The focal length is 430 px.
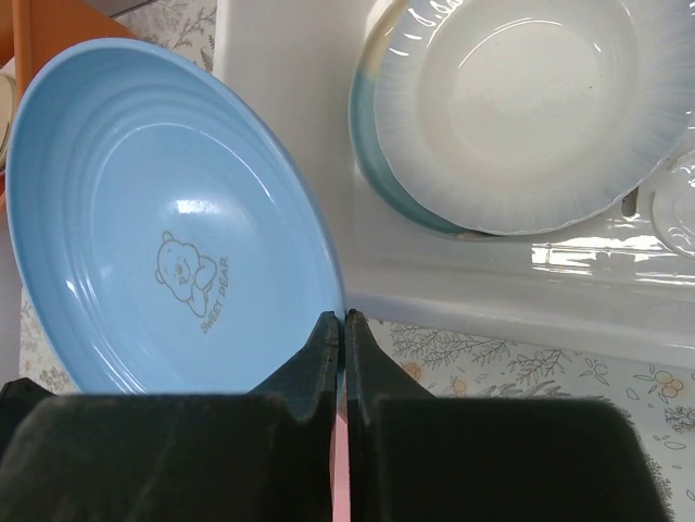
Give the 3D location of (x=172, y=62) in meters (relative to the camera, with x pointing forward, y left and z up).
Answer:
(0.145, 0.060, 0.070)

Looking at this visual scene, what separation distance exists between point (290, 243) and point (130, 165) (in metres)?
0.093

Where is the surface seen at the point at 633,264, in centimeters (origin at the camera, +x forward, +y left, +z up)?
(27.6, -18.7, 0.1)

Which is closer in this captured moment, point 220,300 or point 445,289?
point 220,300

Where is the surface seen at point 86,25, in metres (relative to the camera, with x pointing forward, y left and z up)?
(0.476, 0.295, 0.271)

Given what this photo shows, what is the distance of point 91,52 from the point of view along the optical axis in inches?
6.27

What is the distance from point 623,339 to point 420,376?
0.232 meters

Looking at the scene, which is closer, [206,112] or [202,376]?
[206,112]

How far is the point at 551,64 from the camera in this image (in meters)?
0.274

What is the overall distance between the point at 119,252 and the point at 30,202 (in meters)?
0.051

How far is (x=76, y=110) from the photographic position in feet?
0.614

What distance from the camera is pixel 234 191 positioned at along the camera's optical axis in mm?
175

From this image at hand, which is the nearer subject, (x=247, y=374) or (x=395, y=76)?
(x=247, y=374)

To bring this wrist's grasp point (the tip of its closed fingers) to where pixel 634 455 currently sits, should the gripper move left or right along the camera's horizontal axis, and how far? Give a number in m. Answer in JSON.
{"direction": "right", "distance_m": 0.023}

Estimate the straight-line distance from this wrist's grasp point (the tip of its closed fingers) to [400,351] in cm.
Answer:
24.7

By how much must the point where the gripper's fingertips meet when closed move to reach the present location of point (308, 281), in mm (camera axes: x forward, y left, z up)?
(15, 14, 13)

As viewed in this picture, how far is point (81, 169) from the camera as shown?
0.208 m

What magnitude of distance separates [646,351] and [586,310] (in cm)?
4.1

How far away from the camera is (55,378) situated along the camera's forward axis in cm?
71.0

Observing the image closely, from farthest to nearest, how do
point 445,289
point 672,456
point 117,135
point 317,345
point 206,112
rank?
point 672,456 → point 445,289 → point 117,135 → point 206,112 → point 317,345

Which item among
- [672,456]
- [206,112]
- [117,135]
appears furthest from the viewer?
[672,456]

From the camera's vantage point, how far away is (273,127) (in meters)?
0.296

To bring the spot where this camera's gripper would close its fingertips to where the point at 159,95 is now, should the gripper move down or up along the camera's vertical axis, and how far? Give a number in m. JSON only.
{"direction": "up", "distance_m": 0.088}

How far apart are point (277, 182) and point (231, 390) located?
0.105 m

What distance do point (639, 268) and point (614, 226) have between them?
3.1 centimetres

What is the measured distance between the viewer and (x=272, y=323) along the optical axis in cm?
18.2

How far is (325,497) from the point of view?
0.069 m
